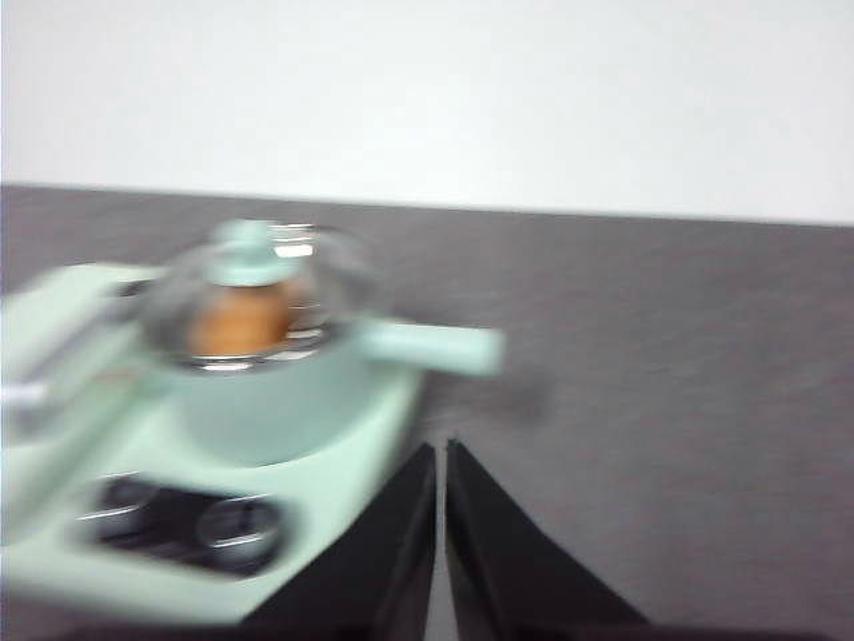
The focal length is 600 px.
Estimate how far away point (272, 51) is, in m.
0.73
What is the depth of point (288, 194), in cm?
84.3
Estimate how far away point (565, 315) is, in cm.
59.9
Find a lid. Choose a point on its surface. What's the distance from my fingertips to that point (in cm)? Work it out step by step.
Where the fingertips would meet: pixel (442, 463), depth ≈ 12.3 cm
Lid: pixel (262, 294), depth ≈ 40.1 cm
Ahead = object depth - fingertip depth = 40.1 - 12.3 = 27.8 cm
Right of the fingertips ≈ -11.8 cm
Down from the fingertips ≈ -4.6 cm
Distance = √(ahead² + right² + down²) = √(27.8² + (-11.8)² + (-4.6)²) = 30.5 cm
